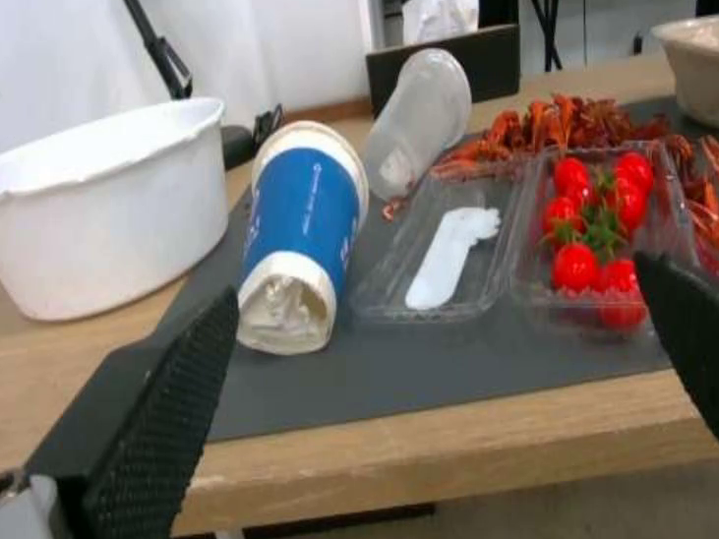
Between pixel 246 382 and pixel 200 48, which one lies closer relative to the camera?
pixel 246 382

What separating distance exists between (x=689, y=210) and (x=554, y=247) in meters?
0.082

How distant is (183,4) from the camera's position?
2.646ft

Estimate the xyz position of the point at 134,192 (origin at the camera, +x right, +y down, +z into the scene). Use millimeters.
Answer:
(-174, -45, 380)

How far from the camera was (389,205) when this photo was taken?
1.513ft

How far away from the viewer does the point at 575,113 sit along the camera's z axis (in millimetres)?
467

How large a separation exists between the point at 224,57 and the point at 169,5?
10.6 centimetres

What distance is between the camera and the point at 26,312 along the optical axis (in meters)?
0.432

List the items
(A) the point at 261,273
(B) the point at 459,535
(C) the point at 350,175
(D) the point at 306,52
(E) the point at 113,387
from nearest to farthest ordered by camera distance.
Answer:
(E) the point at 113,387, (A) the point at 261,273, (C) the point at 350,175, (D) the point at 306,52, (B) the point at 459,535

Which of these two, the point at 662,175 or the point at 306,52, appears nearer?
the point at 662,175

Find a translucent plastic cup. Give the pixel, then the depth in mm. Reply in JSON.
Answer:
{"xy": [418, 118], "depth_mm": 489}

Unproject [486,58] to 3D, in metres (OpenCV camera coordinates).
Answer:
(0.191, -0.237, 0.695)

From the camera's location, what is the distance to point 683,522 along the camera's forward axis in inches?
39.19

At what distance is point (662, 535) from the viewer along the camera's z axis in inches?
38.79

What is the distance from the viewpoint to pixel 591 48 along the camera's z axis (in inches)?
100.86

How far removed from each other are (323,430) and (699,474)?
46.52 inches

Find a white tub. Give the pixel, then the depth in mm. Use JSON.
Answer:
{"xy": [89, 197], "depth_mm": 366}

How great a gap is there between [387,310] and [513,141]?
0.818 ft

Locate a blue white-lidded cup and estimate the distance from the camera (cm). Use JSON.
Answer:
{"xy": [301, 231], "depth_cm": 30.1}

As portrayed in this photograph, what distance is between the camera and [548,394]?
238mm
